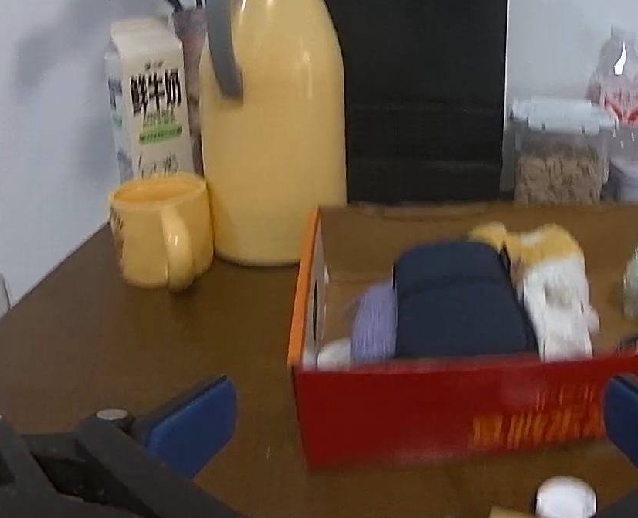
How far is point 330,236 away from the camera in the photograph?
0.479 m

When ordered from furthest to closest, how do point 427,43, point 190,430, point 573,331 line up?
point 427,43, point 573,331, point 190,430

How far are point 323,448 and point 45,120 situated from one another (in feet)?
2.398

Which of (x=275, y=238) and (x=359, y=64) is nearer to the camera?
(x=275, y=238)

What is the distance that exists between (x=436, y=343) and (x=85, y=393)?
24.3 cm

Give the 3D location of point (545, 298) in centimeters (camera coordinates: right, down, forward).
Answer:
(13.1, 2.4, 31.6)

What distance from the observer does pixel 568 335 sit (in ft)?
1.000

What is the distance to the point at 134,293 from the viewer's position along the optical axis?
49.9cm

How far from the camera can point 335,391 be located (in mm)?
268

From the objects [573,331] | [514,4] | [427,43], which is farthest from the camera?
[514,4]

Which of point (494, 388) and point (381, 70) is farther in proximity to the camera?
point (381, 70)

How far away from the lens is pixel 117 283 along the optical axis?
0.521m

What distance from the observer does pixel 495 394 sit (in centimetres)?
26.6

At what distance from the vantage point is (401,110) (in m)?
0.607

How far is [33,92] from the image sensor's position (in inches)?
30.84

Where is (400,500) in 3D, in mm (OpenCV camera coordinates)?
(38, 123, 273)

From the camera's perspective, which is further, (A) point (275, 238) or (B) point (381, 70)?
(B) point (381, 70)

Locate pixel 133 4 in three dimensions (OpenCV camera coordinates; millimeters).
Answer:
(-267, -340, 709)

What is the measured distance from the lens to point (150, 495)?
0.074m

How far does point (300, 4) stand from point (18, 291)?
2.477ft

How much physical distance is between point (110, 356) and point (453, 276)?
0.258 m

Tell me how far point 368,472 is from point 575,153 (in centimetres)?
43.7

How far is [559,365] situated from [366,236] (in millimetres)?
242
